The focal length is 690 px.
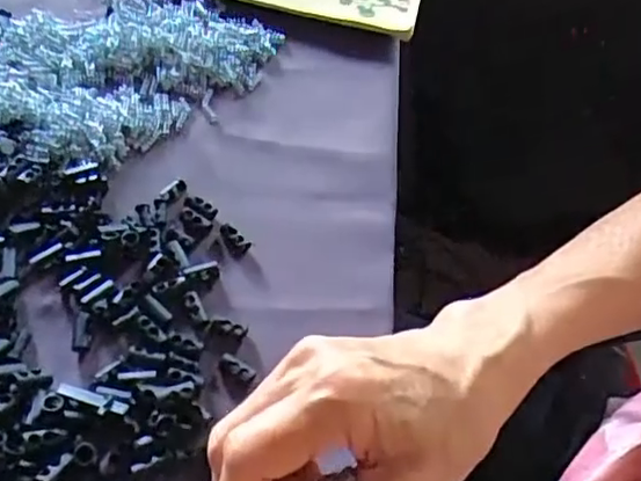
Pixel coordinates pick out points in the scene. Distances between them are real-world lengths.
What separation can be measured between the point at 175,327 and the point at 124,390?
1.51 inches

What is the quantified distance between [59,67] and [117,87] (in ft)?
0.126

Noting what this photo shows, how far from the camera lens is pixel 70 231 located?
36.3 centimetres

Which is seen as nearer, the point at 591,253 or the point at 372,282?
the point at 591,253

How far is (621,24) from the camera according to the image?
0.633 meters

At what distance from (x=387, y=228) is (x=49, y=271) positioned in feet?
0.611

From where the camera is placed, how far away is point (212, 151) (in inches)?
16.12

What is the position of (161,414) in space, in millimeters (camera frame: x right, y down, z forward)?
(-71, 77, 315)

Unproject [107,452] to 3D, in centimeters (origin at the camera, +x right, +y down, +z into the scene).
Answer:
(-9.3, 9.1, 30.5)

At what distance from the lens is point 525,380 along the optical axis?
28.2cm

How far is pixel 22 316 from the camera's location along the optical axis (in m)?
0.340

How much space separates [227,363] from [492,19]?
42.7 cm

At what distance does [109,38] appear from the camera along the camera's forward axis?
43.7 centimetres

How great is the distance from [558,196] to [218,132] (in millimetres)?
500

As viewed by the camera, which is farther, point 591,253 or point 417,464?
point 591,253

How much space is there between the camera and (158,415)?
314mm

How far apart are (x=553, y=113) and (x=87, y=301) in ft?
1.737

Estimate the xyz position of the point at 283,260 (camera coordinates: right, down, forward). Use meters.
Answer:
(-0.020, 0.010, 0.378)

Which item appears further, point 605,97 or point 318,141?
point 605,97

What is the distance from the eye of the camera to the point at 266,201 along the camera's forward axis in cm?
39.5

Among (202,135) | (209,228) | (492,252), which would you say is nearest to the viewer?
(209,228)

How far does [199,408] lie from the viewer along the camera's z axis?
0.323m

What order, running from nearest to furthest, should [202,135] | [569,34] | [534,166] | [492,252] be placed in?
[202,135]
[569,34]
[534,166]
[492,252]
